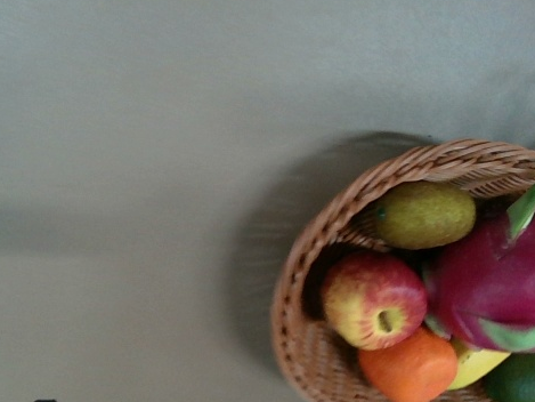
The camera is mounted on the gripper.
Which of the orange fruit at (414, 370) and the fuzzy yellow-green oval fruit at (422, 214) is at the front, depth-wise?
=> fuzzy yellow-green oval fruit
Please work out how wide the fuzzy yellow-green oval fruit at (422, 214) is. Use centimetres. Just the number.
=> 4.5
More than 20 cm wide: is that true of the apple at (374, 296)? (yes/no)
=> no
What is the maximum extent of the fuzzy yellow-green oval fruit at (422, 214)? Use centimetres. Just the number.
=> 6.4
